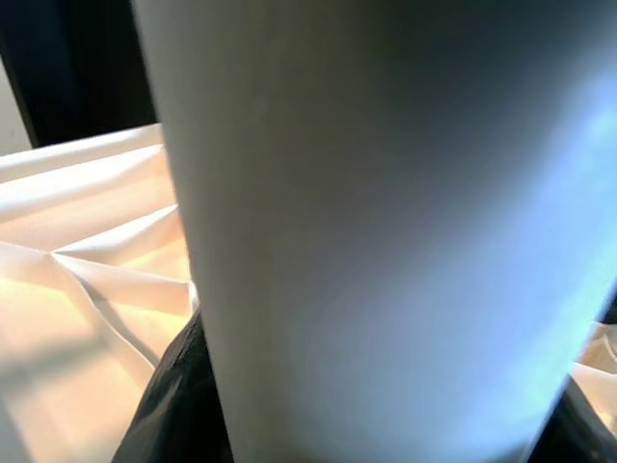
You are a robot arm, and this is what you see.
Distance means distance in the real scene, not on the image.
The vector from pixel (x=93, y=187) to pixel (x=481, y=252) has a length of 35 cm.
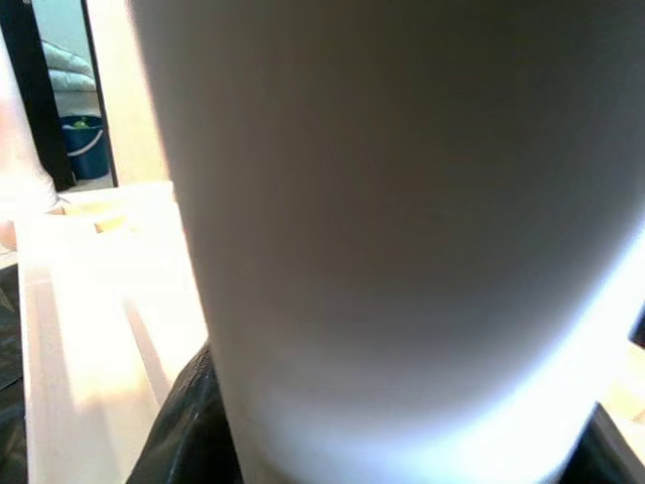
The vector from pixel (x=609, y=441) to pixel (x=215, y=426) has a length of 6 cm.
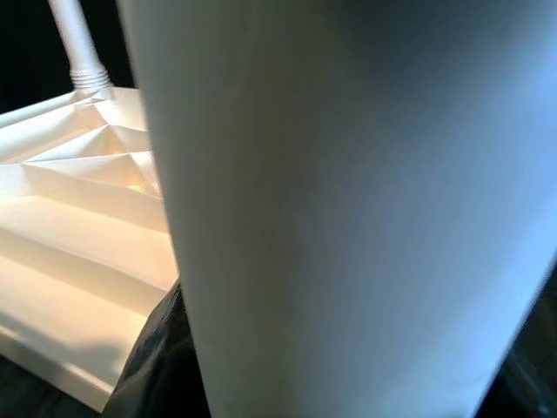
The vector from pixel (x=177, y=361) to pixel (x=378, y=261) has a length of 4 cm.
